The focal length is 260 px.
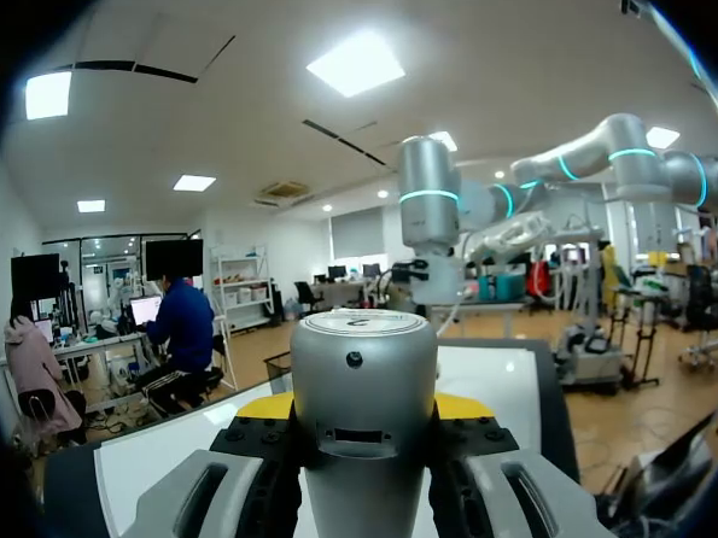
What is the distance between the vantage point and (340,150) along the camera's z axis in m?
3.20

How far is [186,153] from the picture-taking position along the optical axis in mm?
2402

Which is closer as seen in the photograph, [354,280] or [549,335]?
[549,335]

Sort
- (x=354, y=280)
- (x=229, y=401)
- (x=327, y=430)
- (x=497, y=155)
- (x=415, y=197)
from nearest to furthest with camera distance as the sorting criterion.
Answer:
1. (x=327, y=430)
2. (x=415, y=197)
3. (x=229, y=401)
4. (x=497, y=155)
5. (x=354, y=280)

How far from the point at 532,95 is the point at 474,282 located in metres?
2.08

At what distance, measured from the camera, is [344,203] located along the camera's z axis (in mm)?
5523

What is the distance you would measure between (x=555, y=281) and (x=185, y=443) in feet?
16.58

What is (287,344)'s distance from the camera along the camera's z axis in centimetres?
360.8

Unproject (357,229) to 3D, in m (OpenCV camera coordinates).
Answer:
(-0.031, -0.921, 5.960)

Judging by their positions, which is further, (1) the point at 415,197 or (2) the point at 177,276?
(2) the point at 177,276

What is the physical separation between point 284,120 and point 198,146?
3.669 feet

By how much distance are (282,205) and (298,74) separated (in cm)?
389.0

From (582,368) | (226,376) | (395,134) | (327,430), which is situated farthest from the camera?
(395,134)

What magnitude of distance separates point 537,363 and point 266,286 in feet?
17.30

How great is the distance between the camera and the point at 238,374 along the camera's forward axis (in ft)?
8.02

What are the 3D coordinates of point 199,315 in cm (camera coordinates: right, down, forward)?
(-105.0, 28.7, 142.6)

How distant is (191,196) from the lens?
12.219 feet

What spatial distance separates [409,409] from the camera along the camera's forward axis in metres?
0.07

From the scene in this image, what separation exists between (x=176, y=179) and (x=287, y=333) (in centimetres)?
320.8

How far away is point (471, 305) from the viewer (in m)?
1.52

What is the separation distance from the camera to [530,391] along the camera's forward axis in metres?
0.38

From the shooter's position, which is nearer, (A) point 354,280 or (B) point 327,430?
(B) point 327,430

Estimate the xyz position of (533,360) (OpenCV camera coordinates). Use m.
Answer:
(0.445, 0.226, 0.510)
